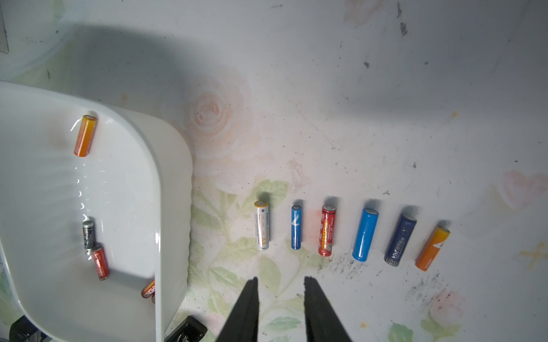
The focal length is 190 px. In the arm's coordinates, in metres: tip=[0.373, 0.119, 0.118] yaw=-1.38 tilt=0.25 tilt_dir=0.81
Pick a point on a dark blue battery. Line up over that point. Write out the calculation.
Dark blue battery: pixel (408, 221)
Where the gripper would land: (292, 200)
Offset right in the image ~ 0.106 m
Offset up in the image ~ -0.008 m
Image right, in the arm's axes = (cos(yaw), sin(yaw)) = (cos(-1.38), sin(-1.38)) = (0.190, -0.982)
Image up, in the arm's axes = (-sin(yaw), cos(yaw)) = (0.982, 0.190)
Move = offset right * image right + offset up * image up = 0.106 * (0.190, -0.982) + (-0.008) * (0.982, 0.190) = (0.012, -0.106) m
Goal = tip + move = (0.373, 0.119) + (0.012, -0.106) = (0.385, 0.013) m
Length of the move = sqrt(0.012**2 + (-0.106)**2) = 0.107 m
Lined up to begin with (within 0.02 m)? 0.107 >= 0.02, so no
